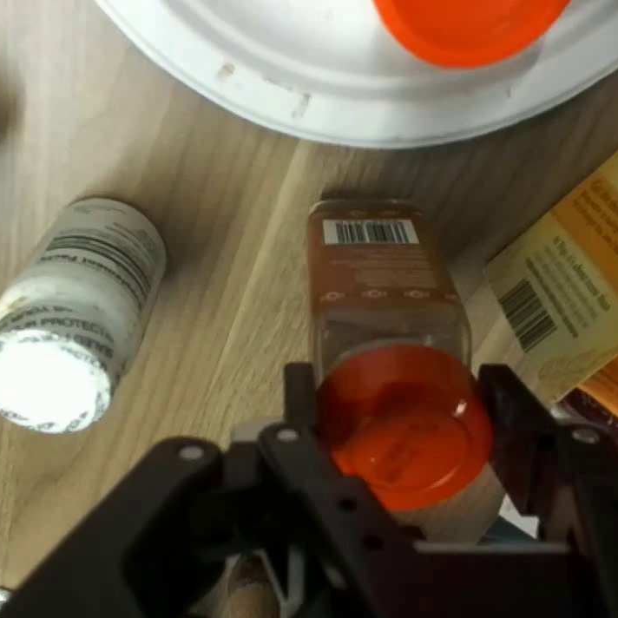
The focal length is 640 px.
**Horizontally speaking, is the white bottle seen at (74, 306) between the orange-capped bottle seen at (405, 430) and the left edge of the image?
A. no
B. yes**
B.

**For a person facing the camera, which one is on their left, the white bottle seen at (74, 306) or the orange-capped bottle seen at (405, 430)?
A. the orange-capped bottle
B. the white bottle**
A.

